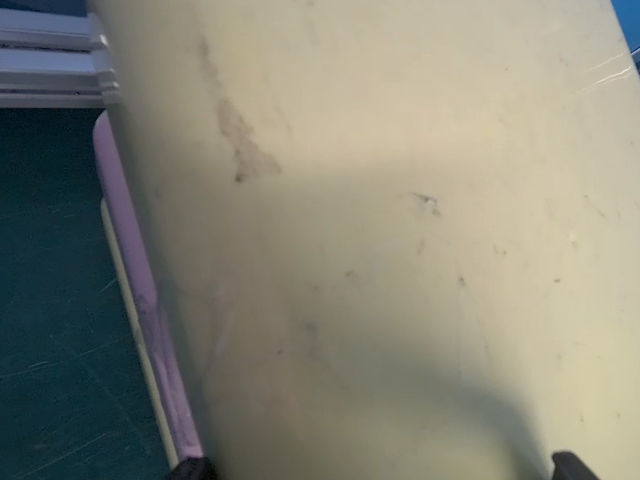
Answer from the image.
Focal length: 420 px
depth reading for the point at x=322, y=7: 9.4 cm
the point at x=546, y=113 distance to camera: 12.3 cm
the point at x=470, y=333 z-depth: 9.6 cm
